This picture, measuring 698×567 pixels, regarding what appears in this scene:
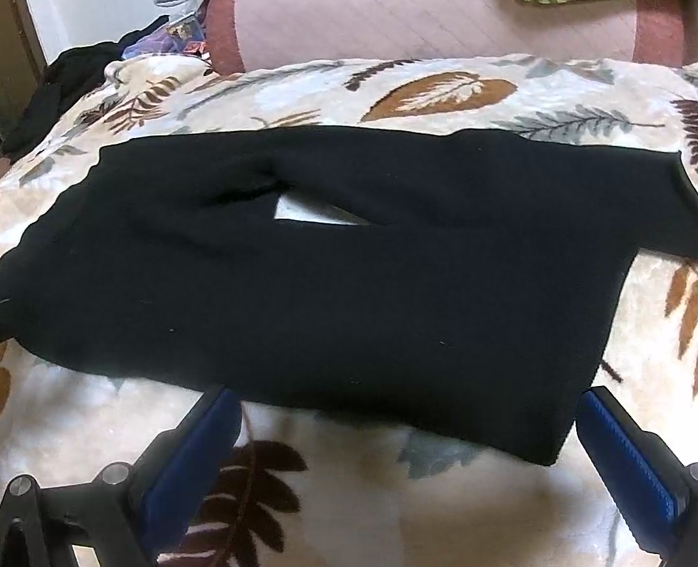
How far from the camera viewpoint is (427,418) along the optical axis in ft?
0.521

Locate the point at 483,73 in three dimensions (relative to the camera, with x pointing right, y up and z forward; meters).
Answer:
(0.151, 0.248, 0.406)

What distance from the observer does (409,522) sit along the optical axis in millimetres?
139

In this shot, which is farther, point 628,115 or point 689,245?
point 628,115

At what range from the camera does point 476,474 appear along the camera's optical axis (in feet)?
0.477

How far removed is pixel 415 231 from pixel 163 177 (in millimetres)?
238

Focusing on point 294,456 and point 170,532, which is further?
point 294,456

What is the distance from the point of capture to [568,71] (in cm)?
37.6

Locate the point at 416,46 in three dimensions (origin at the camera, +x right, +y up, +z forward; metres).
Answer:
(0.087, 0.343, 0.502)

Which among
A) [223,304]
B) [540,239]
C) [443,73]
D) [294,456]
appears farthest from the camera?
[443,73]

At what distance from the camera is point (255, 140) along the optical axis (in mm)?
332

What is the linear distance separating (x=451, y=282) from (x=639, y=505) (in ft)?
0.470

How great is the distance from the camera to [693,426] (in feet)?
0.406

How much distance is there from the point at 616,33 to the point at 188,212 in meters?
0.578

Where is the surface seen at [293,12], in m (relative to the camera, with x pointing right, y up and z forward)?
(-0.103, 0.419, 0.521)

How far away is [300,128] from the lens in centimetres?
33.5

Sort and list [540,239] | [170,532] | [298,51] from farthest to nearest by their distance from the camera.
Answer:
[298,51] → [540,239] → [170,532]

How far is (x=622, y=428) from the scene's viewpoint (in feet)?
0.248

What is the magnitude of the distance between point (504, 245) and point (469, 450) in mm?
108

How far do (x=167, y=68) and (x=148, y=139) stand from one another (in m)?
0.319

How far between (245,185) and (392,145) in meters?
0.112

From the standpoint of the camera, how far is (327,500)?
0.151 meters
